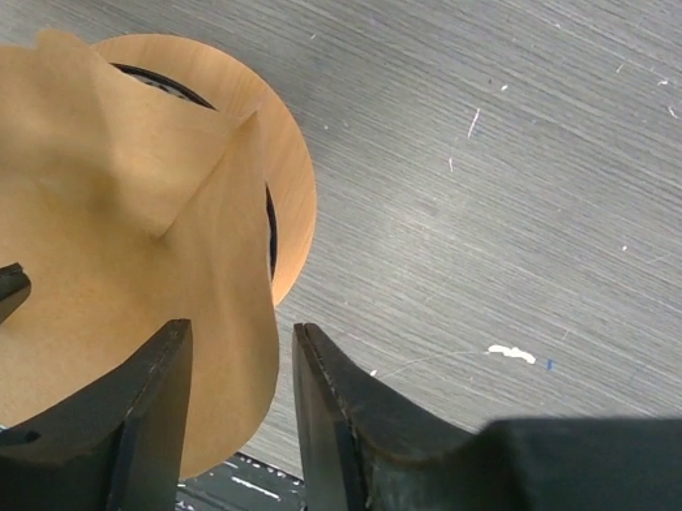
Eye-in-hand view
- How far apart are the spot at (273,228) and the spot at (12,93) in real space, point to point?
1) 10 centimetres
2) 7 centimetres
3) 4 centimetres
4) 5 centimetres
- 1) 10 centimetres
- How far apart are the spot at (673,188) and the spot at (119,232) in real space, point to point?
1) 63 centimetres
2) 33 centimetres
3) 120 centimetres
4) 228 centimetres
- 2) 33 centimetres
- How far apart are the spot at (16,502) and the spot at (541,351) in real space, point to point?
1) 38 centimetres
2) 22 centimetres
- 1) 38 centimetres
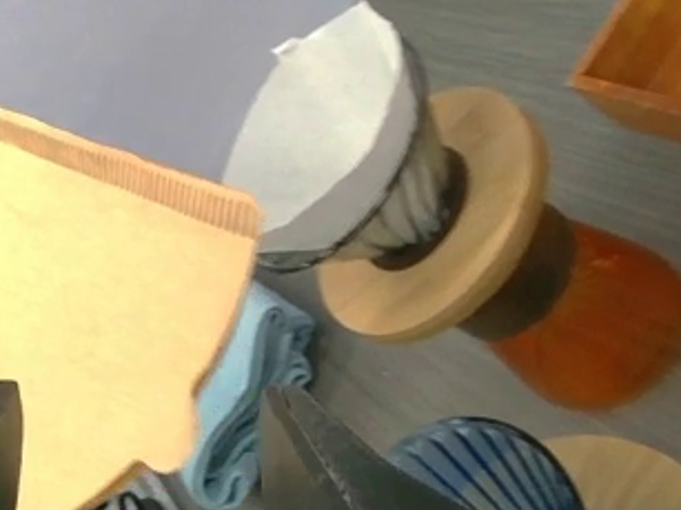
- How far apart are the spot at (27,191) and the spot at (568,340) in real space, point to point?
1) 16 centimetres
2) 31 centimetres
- 2) 31 centimetres
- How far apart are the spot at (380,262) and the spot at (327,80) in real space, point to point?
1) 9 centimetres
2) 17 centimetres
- 1) 9 centimetres
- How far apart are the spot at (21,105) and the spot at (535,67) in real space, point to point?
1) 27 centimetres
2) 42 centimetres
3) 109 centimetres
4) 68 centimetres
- 2) 42 centimetres
